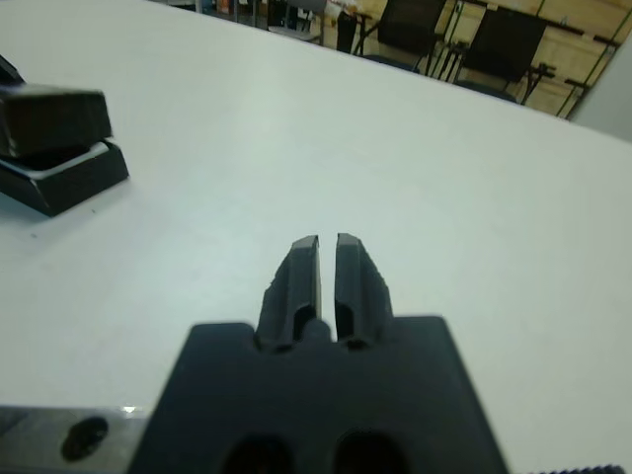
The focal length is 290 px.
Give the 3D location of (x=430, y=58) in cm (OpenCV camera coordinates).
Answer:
(74.9, -140.4, 210.2)

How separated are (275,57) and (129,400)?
0.491 meters

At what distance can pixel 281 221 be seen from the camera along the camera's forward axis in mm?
179

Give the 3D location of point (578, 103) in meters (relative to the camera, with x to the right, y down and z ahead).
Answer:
(1.730, -1.032, 1.964)

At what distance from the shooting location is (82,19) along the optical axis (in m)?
0.442

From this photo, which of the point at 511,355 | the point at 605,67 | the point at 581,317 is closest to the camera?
the point at 511,355

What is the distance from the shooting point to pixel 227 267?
0.481ft

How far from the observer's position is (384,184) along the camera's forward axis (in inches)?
9.16

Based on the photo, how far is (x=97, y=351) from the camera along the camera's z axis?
10.8 centimetres

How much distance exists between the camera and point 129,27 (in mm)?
443

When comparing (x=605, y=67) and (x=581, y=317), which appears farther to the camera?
(x=605, y=67)

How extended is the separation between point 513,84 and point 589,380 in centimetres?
251.2

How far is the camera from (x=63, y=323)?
0.113m

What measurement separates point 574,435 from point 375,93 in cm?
41.2

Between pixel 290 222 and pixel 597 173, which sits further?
pixel 597 173

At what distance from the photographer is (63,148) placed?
151mm

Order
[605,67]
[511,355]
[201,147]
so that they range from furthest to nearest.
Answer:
[605,67], [201,147], [511,355]

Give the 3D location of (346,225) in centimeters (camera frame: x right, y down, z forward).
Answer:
(1.3, -1.8, 18.7)

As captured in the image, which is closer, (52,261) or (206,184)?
(52,261)

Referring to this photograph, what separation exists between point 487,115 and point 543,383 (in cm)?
40.8

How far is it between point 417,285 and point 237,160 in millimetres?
156

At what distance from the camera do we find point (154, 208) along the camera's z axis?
0.547 feet

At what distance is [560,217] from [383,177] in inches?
6.05
